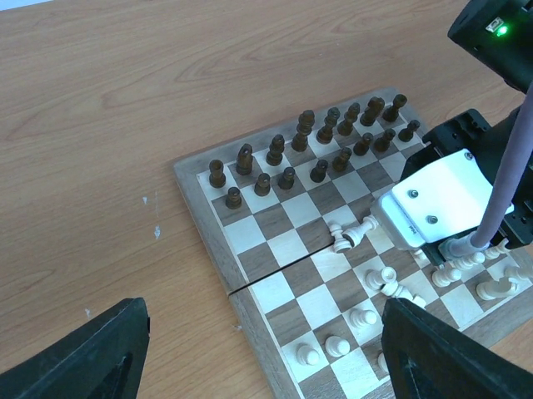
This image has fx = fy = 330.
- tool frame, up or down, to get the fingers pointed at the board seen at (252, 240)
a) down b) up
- a)
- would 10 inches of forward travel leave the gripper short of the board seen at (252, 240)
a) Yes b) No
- b)
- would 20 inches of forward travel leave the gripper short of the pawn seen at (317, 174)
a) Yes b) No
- b)
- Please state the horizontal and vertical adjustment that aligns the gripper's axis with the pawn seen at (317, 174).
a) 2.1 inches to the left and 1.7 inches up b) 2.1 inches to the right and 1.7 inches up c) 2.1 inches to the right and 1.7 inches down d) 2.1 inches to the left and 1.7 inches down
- c)
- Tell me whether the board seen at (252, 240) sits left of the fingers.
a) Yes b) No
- a)
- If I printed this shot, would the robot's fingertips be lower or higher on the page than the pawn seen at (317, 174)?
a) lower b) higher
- a)
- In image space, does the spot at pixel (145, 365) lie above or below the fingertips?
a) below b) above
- a)
